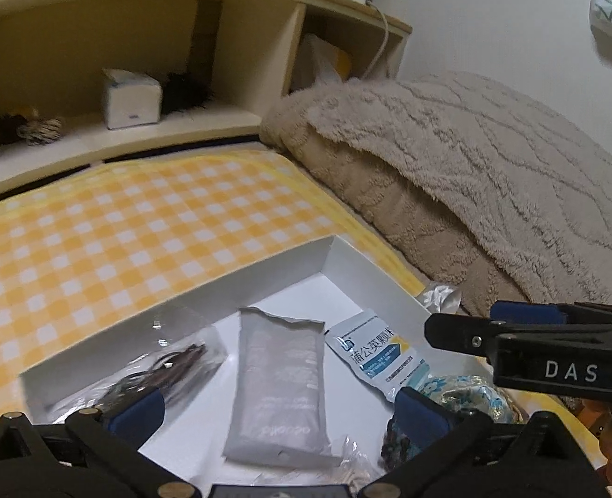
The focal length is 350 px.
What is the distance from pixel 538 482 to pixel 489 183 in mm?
406

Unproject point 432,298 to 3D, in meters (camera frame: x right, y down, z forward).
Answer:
(0.149, 0.054, 0.389)

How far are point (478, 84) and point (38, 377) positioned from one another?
680 millimetres

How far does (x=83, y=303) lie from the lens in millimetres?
269

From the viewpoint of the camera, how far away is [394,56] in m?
0.768

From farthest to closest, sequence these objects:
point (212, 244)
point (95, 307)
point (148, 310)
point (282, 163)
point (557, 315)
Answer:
1. point (282, 163)
2. point (212, 244)
3. point (95, 307)
4. point (148, 310)
5. point (557, 315)

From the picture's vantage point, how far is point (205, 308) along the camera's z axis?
27.9 cm

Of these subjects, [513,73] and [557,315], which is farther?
[513,73]

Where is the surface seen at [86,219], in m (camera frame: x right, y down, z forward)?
(-0.250, -0.044, 0.347)

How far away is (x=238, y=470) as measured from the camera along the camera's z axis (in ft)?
0.665

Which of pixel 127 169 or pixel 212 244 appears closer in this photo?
pixel 212 244

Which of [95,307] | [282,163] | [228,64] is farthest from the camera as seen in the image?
[228,64]

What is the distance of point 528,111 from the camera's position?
458 millimetres

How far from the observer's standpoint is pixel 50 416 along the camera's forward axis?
184 millimetres

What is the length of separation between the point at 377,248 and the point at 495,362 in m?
0.328

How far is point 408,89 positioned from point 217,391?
0.461 m

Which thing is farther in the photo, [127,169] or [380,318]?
[127,169]

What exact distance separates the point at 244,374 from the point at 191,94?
2.028 feet

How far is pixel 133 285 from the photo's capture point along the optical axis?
0.987ft

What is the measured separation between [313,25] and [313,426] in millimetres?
949

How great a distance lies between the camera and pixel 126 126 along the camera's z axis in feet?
1.660

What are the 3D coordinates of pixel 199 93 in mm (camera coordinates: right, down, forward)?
(-218, -342, 676)

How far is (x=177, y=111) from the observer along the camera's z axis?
24.01 inches
